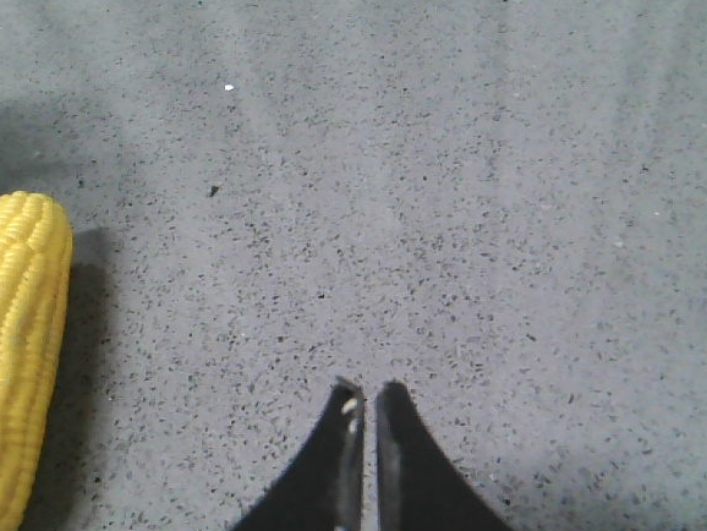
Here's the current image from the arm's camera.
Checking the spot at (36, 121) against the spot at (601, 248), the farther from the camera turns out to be the spot at (36, 121).
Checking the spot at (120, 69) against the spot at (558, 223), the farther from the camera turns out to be the spot at (120, 69).
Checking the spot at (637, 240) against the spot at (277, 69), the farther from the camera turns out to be the spot at (277, 69).
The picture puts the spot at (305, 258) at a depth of 289 mm.
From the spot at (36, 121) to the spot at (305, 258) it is 235 mm.
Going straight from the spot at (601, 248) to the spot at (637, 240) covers 17 mm.
